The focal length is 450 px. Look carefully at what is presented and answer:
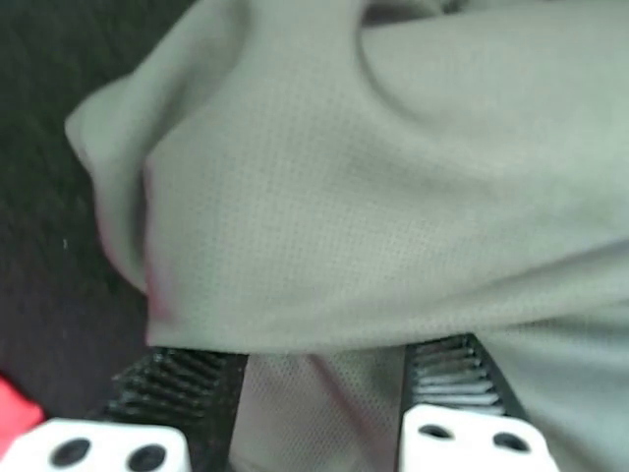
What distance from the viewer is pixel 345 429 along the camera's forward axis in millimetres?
173

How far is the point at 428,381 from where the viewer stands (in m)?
0.119

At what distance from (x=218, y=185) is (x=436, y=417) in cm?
7.8

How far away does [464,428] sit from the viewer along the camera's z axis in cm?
9.9

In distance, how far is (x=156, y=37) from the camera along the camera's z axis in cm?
11.9

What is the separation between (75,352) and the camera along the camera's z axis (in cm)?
15.6

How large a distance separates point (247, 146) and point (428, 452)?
0.272ft

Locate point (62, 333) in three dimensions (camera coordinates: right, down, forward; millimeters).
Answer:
(-82, 35, 153)

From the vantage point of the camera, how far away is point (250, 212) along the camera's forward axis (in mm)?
121

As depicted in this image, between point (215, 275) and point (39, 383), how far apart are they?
8.3 cm

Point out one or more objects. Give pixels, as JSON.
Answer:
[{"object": "grey shirt", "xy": [393, 197]}]

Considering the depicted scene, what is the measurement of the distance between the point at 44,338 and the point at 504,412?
0.468 feet

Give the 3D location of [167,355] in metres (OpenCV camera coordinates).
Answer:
(-0.037, 0.035, 0.123)

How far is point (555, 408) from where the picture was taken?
16.4cm

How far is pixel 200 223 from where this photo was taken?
123 millimetres

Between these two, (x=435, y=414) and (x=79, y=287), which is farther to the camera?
(x=79, y=287)
